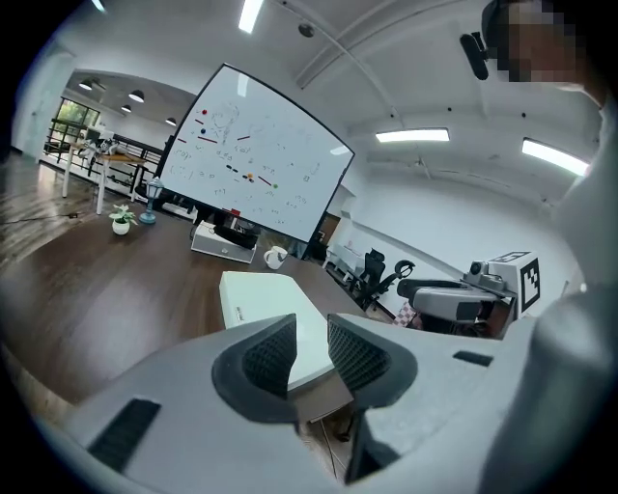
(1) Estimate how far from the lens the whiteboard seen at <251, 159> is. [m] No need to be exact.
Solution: 0.82 m
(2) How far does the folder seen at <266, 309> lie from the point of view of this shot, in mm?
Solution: 315 mm
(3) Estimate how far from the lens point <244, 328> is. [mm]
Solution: 79 mm
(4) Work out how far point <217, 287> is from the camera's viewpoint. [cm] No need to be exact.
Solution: 37 cm
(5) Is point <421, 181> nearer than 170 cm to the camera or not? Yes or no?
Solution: no
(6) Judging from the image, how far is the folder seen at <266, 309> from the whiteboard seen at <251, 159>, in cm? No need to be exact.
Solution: 90 cm
